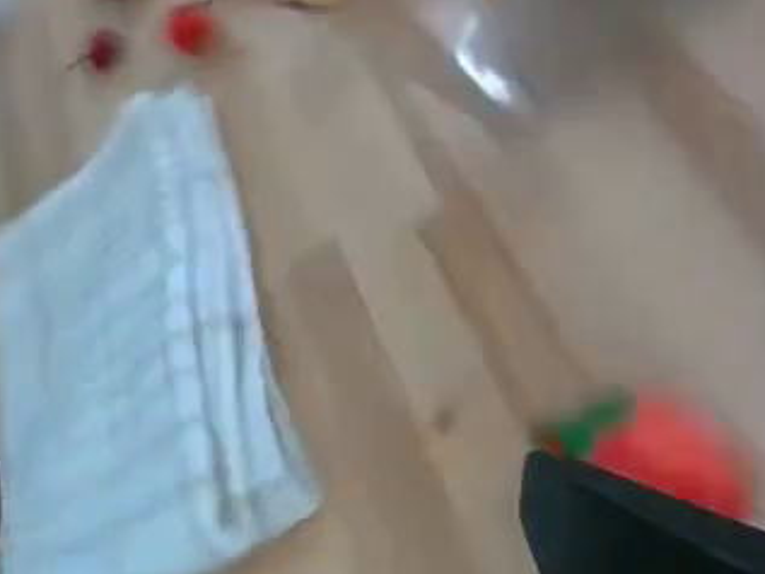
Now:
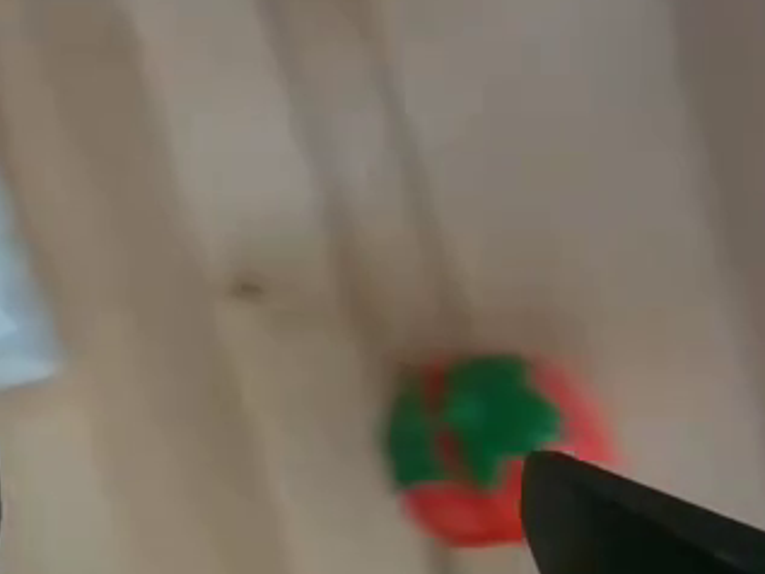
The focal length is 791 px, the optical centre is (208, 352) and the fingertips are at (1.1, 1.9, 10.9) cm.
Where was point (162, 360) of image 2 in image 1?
[392, 486]
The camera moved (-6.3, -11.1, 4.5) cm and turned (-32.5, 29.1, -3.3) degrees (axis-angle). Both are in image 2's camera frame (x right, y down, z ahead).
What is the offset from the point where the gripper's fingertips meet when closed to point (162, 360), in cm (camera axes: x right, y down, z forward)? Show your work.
Same point in image 1: (392, 486)
Lens distortion: small
Without the rotation = (392, 486) rotated by (32.5, -29.1, 3.3) degrees = (-27, 4)
Disparity in y = 4 − 360 = -356 px
Pixels from centre = 4 − 352 = -348 px
Depth = (focal length × move down − pixels from centre × move ahead) ÷ disparity = (791 × (-11.1) − (-348) × 4.5) ÷ (-356) = (-8780.1 − (-1566)) ÷ (-356) = -7214.1 ÷ (-356) = 20.3 cm
Right of the camera = (x − centre x) × depth ÷ focal length = (162 − 208) × 20.3 ÷ 791 = -1.2 cm
Down from the camera = (y − centre y) × depth ÷ focal length = (360 − 352) × 20.3 ÷ 791 = 0.2 cm
Offset = (right, down, depth) − fingertips = (-1.2, 0.2, 20.3) − (1.1, 1.9, 10.9) = (-2.3, -1.7, 9.4) cm
Between the fingers? no
